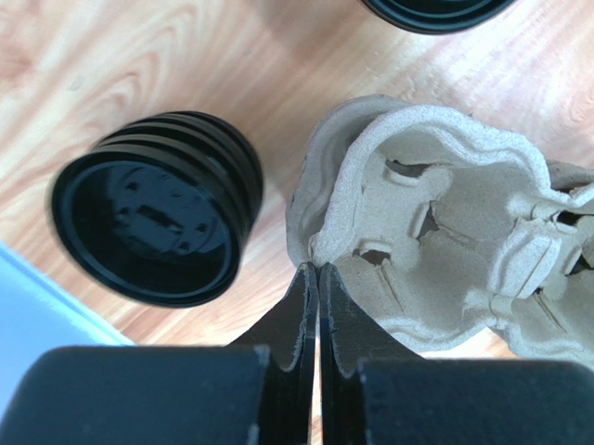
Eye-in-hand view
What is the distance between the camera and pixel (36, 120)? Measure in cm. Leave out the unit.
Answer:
26.6
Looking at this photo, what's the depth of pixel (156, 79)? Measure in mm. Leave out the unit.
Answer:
256
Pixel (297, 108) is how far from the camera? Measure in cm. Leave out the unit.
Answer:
25.9
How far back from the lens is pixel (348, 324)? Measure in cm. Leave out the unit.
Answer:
8.9
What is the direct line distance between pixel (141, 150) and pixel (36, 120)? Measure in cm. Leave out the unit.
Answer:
13.9
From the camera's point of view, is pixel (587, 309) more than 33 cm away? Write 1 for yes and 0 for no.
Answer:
0
